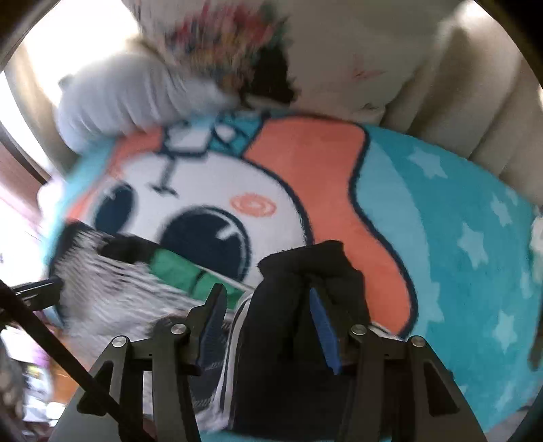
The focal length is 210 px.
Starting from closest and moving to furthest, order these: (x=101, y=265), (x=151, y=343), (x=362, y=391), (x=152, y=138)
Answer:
(x=362, y=391) → (x=151, y=343) → (x=101, y=265) → (x=152, y=138)

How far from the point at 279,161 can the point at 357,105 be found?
0.131 m

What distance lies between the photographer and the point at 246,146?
23.1 centimetres

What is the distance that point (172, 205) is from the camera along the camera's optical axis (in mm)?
213

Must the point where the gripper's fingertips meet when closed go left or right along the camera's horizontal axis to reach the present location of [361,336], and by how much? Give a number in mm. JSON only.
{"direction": "right", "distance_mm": 34}

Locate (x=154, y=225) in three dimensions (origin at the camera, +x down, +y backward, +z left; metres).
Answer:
(-0.009, -0.206, 0.125)

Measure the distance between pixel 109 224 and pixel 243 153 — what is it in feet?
0.654

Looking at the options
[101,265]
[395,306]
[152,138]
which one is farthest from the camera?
[152,138]

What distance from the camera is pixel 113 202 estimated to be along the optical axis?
0.235 metres

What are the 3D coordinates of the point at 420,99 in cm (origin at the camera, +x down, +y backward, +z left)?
(-18.0, -17.8, -20.6)

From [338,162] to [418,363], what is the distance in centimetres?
20.0

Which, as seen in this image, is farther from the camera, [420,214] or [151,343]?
[420,214]

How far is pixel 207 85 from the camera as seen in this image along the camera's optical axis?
0.706ft

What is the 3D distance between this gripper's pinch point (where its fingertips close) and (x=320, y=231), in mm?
76

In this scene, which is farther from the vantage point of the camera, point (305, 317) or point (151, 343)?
point (305, 317)

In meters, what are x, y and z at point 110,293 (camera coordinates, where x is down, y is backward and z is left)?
(0.058, -0.152, 0.151)

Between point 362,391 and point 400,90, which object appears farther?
point 400,90

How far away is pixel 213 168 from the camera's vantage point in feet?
0.739

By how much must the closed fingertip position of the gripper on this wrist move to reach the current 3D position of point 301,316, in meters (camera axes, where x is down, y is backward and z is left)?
(0.014, 0.010, -0.020)

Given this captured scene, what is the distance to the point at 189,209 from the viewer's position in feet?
0.680

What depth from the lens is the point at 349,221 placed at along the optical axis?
179 millimetres

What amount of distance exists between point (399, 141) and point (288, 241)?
0.654ft

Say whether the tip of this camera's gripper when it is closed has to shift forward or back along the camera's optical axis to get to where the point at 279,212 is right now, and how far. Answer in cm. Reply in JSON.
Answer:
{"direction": "forward", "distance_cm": 6.2}

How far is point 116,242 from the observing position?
0.583ft

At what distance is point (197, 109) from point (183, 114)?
0.025 metres

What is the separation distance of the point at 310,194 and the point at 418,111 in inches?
8.70

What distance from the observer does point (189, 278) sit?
0.153 m
